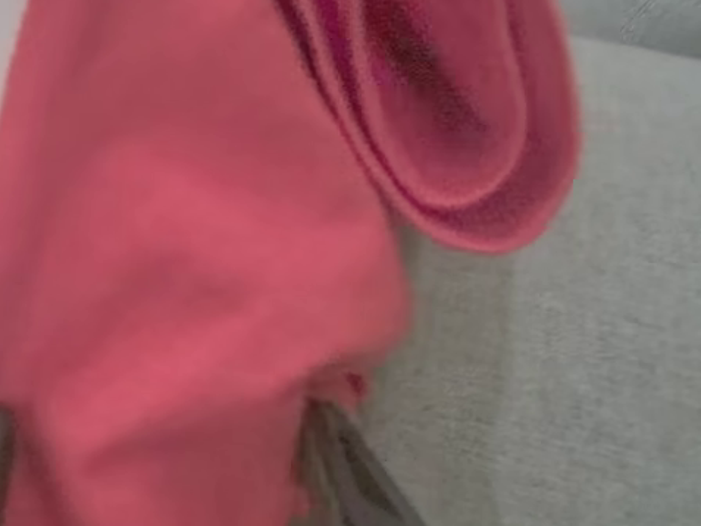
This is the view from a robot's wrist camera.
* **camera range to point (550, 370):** 7 in
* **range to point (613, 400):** 7 in
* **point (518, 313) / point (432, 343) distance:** 1 in
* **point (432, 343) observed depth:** 7 in
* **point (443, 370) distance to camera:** 7 in
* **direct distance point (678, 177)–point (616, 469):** 4 in
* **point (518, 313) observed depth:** 7 in
